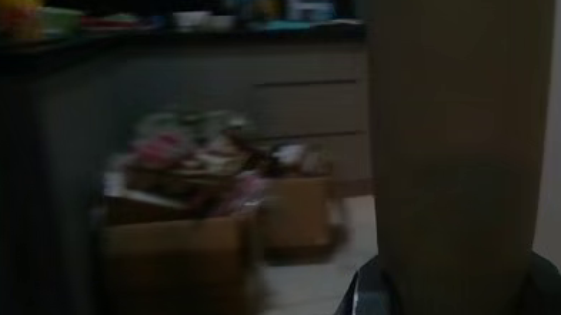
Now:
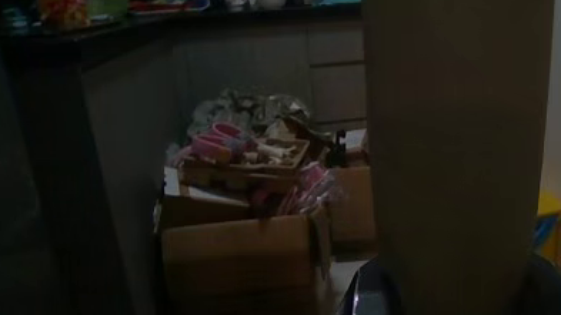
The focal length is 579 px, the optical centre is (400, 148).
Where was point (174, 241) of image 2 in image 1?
[117, 237]
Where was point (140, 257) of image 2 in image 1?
[81, 252]
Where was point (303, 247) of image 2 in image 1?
[234, 247]
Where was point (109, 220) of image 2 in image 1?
[54, 214]
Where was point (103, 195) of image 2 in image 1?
[49, 192]
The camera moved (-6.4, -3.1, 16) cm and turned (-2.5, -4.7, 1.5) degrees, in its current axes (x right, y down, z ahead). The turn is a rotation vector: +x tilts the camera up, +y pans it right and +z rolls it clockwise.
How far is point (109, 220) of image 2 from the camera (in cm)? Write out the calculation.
Same point in image 1: (54, 214)
Lens distortion: small
With the camera's turn undone = (54, 214) rotated by (2.5, 4.7, -1.5) degrees = (118, 194)
Parallax in y = 194 - 220 = -26 px
Pixels from centre = 194 - 148 = 46 px
Depth = (focal length * move down - pixels from centre * move ahead) / parallax = (579 * (-3.1) - 46 * 16) / (-26) = (-1794.9 - 736) / (-26) = -2530.9 / (-26) = 97.3 cm
